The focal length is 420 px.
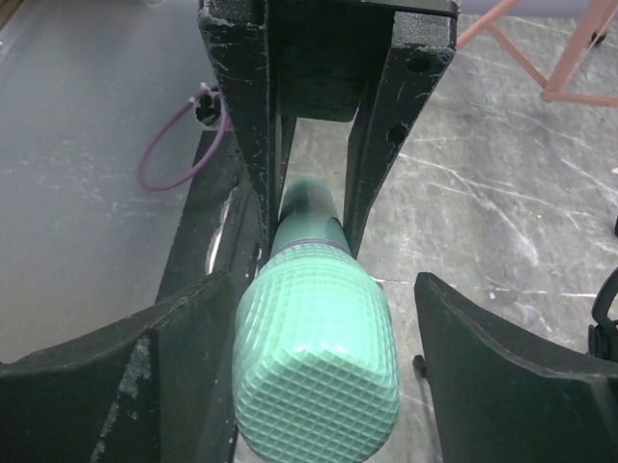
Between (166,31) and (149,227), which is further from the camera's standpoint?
(166,31)

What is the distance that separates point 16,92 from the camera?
0.676m

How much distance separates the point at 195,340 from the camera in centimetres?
11.2

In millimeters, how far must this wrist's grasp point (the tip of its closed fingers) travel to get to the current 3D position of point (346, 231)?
52

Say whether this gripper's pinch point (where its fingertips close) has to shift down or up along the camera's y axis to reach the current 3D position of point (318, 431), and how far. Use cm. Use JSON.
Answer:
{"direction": "down", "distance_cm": 2.6}

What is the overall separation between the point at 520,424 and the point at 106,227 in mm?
554

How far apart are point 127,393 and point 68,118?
26.47 inches

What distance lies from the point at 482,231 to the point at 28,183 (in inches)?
23.37

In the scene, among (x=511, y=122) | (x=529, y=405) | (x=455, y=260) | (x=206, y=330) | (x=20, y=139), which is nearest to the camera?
(x=529, y=405)

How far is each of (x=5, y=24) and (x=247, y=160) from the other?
2.798 ft

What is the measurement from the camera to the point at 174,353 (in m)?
0.099

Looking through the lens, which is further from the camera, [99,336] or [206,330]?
[206,330]

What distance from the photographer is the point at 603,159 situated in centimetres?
53.1

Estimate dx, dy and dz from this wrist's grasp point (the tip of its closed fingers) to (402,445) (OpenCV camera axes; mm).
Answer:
(84, 185, 242)

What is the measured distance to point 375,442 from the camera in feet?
0.304

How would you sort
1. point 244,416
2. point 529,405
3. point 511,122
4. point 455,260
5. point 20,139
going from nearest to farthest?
point 529,405 → point 244,416 → point 455,260 → point 511,122 → point 20,139

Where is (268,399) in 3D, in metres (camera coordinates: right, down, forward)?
(-0.008, 0.035, 0.089)

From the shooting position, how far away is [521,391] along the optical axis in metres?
0.059

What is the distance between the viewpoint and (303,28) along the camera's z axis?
0.145 m

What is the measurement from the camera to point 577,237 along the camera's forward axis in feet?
1.571

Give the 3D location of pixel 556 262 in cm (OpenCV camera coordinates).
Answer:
(28.8, 3.6, 46.6)

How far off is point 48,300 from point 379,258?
0.381 m

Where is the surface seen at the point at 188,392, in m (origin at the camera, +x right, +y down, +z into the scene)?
(-0.030, 0.041, 0.108)

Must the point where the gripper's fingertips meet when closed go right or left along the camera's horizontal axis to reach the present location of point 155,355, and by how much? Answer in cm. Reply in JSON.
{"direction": "left", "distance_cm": 3.7}

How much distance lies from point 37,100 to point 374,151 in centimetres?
68.2

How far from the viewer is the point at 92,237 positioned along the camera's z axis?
53.0 centimetres

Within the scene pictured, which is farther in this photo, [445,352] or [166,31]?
[166,31]
